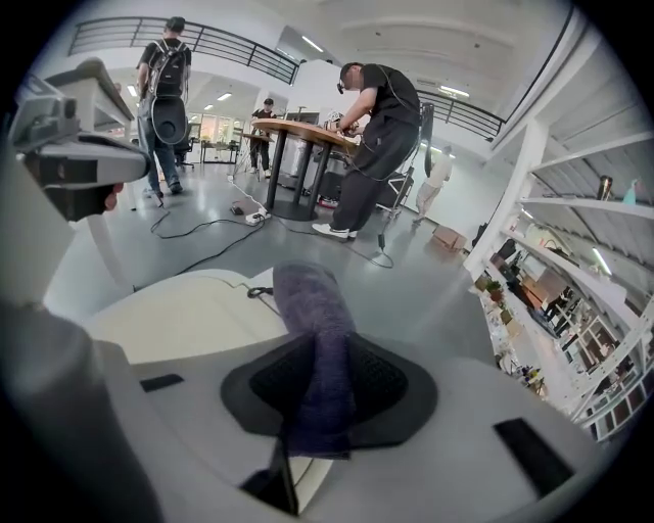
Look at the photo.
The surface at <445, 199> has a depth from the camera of 398 centimeters.
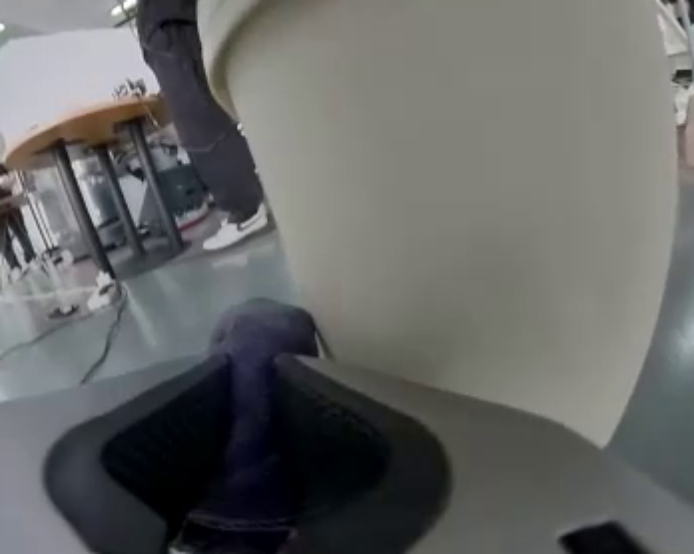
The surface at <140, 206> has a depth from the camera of 177 centimeters.
